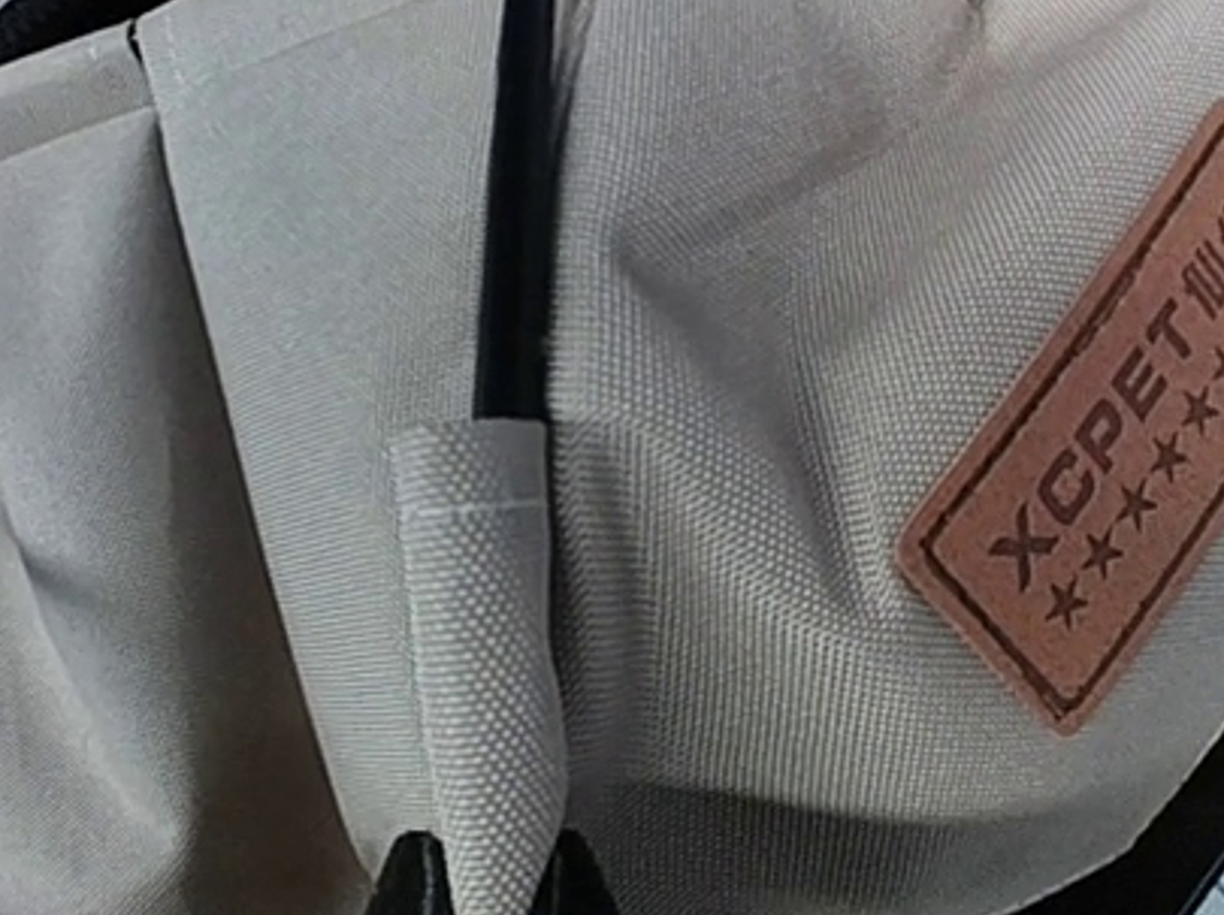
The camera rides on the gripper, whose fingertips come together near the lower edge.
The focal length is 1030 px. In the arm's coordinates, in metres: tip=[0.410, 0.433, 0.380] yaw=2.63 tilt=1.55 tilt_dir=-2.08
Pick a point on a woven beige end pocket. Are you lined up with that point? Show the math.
Woven beige end pocket: at (482, 656)
Where the gripper would land, going straight down: (493, 874)
Error right in the picture ≈ 0.006 m
Error up in the picture ≈ 0.003 m
Picture right, in the arm's axes = (cos(yaw), sin(yaw)) = (cos(2.63), sin(2.63)) = (-0.872, 0.490)
Picture up, in the arm's axes = (-sin(yaw), cos(yaw)) = (-0.490, -0.872)
Move = error right × picture right + error up × picture up = 0.006 × (-0.872, 0.490) + 0.003 × (-0.490, -0.872) = (-0.007, 0.000) m
New position = tip + move = (0.410, 0.433) + (-0.007, 0.000) = (0.403, 0.433) m
Distance to move = √((-0.007)² + 0.000²) = 0.007 m
Lined up (within 0.02 m)? 0.007 < 0.02, so yes
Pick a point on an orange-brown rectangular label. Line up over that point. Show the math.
Orange-brown rectangular label: at (1125, 415)
Where the gripper would land, going straight down: (493, 874)
Error right in the picture ≈ 0.081 m
Error up in the picture ≈ 0.028 m
Picture right, in the arm's axes = (cos(yaw), sin(yaw)) = (cos(2.63), sin(2.63)) = (-0.872, 0.490)
Picture up, in the arm's axes = (-sin(yaw), cos(yaw)) = (-0.490, -0.872)
Move = error right × picture right + error up × picture up = 0.081 × (-0.872, 0.490) + 0.028 × (-0.490, -0.872) = (-0.084, 0.015) m
New position = tip + move = (0.410, 0.433) + (-0.084, 0.015) = (0.326, 0.448) m
Distance to move = √((-0.084)² + 0.015²) = 0.085 m
Lined up before the move (within 0.02 m)? 0.085 ≥ 0.02, so no
